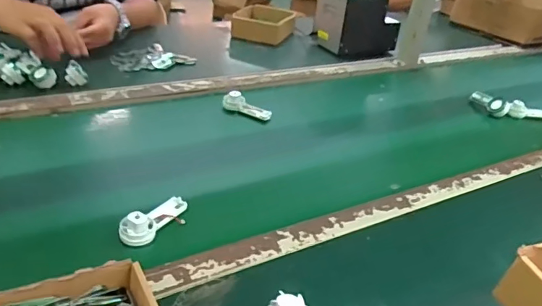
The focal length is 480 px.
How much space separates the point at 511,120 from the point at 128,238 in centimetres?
80.7

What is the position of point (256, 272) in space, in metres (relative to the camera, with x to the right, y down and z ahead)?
(-0.015, 0.127, 0.513)

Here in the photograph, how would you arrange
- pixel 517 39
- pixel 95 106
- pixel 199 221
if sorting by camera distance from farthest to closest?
pixel 517 39 > pixel 95 106 > pixel 199 221

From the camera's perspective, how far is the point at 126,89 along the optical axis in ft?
2.794

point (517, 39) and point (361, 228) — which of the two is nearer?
point (361, 228)

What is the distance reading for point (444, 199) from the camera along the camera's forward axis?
0.688 meters

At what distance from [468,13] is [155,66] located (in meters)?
1.041

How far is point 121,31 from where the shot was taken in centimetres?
105.5

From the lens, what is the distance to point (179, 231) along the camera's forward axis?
0.572m

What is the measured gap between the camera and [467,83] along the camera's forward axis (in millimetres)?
1264

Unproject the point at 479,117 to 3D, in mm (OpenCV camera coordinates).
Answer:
(431, -74, 991)

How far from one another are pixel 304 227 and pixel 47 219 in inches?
12.08

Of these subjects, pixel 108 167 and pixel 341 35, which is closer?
pixel 108 167

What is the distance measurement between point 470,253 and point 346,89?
20.30 inches

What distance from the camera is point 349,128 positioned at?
93.8 cm

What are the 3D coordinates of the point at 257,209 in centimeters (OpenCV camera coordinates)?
(-1.9, 8.0, 67.5)

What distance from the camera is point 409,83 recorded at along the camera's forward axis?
3.751 ft

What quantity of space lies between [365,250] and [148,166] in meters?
0.336

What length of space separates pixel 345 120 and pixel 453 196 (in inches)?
11.89

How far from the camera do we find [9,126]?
0.734 m

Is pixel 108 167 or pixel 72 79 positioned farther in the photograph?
pixel 72 79

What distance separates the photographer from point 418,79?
117.0 cm

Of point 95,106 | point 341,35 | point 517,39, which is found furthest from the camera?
point 517,39
